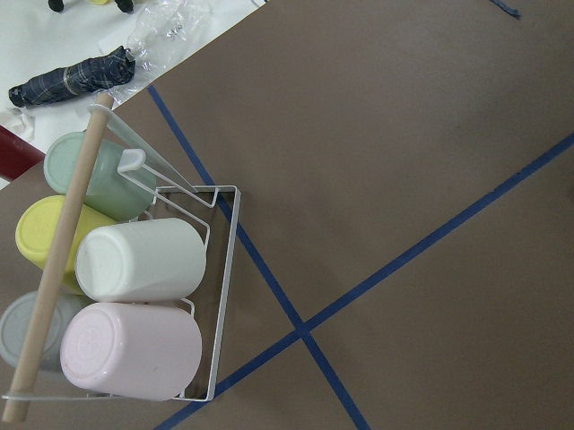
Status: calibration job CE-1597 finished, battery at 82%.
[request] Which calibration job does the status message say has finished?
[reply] CE-1597
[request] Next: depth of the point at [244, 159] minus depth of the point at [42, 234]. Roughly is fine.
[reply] 0.17m.
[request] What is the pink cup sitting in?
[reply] A white wire rack
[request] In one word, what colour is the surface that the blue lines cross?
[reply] Brown
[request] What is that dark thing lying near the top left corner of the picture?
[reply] It looks like a rolled-up bundle of dark plaid fabric, possibly a folded umbrella.
